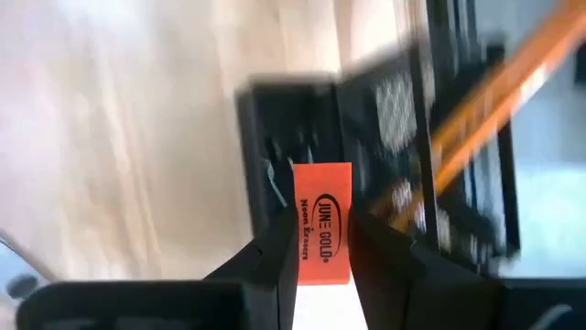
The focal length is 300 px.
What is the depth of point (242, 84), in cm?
17.8
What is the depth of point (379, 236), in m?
0.079
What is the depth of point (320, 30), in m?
0.199
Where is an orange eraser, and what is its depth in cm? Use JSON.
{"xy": [322, 179], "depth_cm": 9.5}
